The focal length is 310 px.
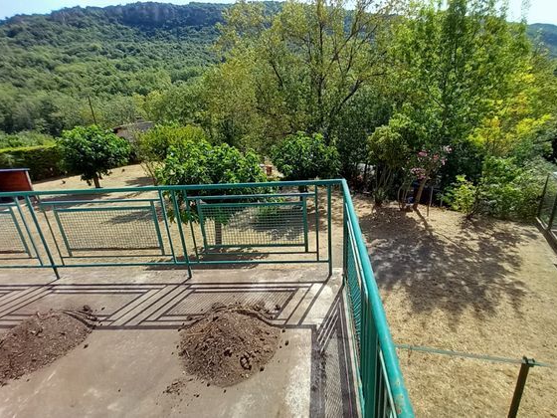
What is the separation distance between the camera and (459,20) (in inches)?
262

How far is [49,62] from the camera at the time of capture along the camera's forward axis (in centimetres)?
6831

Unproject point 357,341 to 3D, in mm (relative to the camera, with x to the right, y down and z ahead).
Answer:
(712, 1187, 2703)

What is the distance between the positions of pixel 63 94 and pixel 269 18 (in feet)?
201

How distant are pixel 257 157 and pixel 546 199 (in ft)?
25.4

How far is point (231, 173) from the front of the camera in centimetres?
591

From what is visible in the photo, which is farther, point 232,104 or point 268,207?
point 232,104

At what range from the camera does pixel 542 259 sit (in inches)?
262

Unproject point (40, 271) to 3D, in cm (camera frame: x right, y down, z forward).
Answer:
(-418, 109, 553)

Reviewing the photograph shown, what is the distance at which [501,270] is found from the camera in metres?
6.18

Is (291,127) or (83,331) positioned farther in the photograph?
(291,127)

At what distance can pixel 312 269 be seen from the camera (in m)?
4.10

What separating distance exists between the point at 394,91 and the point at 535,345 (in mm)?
8094

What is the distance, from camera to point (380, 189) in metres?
9.71

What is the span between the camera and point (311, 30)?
34.9ft

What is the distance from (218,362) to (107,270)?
256 cm

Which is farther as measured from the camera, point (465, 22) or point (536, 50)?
point (536, 50)

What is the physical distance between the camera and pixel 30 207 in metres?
3.86

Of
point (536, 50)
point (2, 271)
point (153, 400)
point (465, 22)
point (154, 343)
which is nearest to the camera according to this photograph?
point (153, 400)

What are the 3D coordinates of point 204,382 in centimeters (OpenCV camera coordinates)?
(-61, 145, 257)

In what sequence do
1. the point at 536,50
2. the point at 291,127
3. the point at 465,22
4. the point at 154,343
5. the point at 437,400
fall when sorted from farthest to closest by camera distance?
the point at 536,50
the point at 291,127
the point at 465,22
the point at 437,400
the point at 154,343

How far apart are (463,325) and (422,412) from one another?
6.09ft

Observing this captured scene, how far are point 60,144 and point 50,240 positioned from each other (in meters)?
5.41
